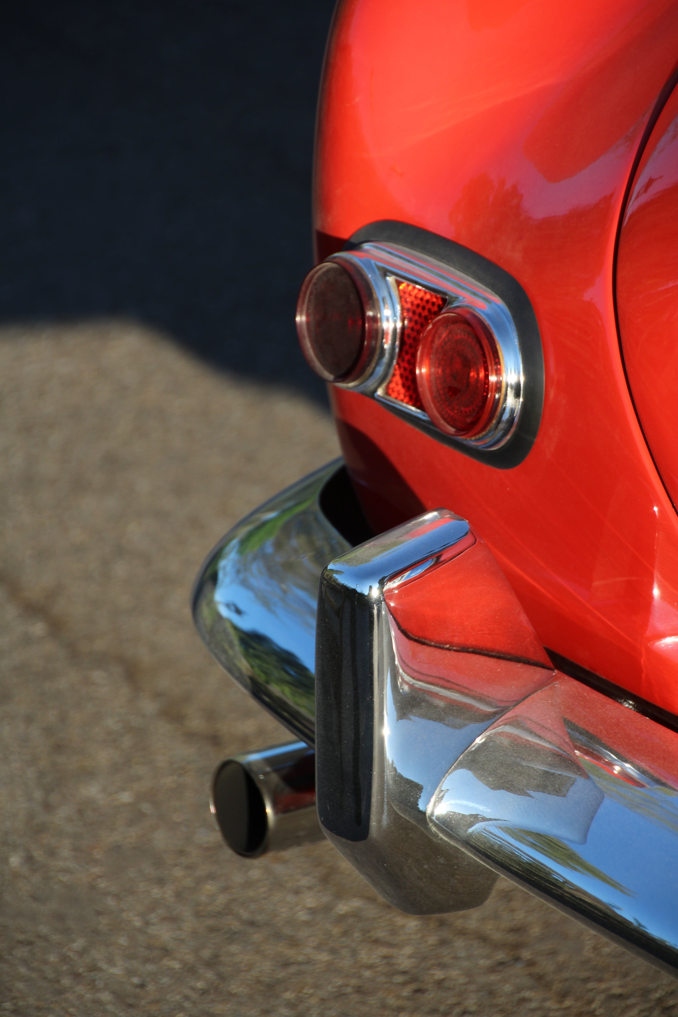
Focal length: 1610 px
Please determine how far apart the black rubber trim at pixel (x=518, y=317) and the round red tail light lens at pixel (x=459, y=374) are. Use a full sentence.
The 3D distance between the black rubber trim at pixel (x=518, y=317) and the round red tail light lens at pixel (x=459, y=374) comes to 2.0 inches.

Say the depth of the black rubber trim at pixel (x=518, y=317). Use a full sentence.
The z-distance from the camera to the black rubber trim at pixel (x=518, y=317) is 35.7 inches.

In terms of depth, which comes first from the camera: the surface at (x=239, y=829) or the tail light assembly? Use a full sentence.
Of the surface at (x=239, y=829) and the tail light assembly, the camera is closer to the tail light assembly.

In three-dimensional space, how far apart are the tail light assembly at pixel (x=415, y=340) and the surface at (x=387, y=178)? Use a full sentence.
The distance separating the tail light assembly at pixel (x=415, y=340) and the surface at (x=387, y=178) is roughly 4.1 inches.

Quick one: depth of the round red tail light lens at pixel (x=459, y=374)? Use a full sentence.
In this image, the depth of the round red tail light lens at pixel (x=459, y=374) is roughly 36.7 inches.

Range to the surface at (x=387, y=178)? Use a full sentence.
Along the camera's viewing axis, the surface at (x=387, y=178) is 38.9 inches out.

